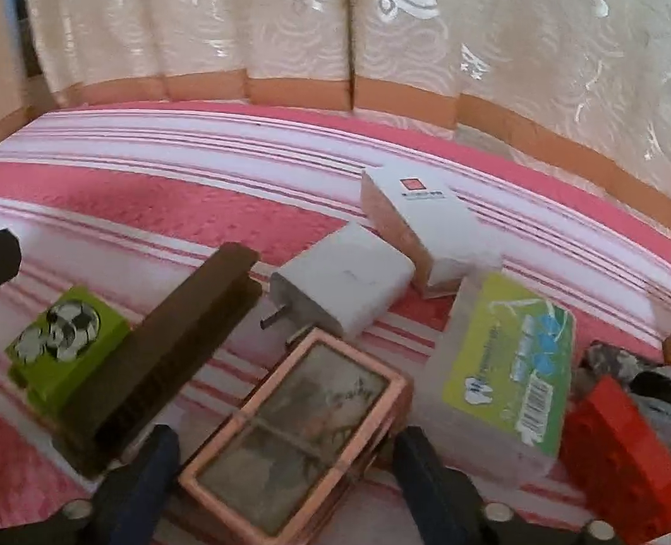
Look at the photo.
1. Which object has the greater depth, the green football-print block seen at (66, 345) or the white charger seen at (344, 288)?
the white charger
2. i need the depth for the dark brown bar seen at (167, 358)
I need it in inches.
4.4 in
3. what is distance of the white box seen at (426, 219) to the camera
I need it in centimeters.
17.3 cm
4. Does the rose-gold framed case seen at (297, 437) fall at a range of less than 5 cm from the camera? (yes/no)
no
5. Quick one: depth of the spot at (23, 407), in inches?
4.3 in
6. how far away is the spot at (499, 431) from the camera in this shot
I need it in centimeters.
10.0 cm
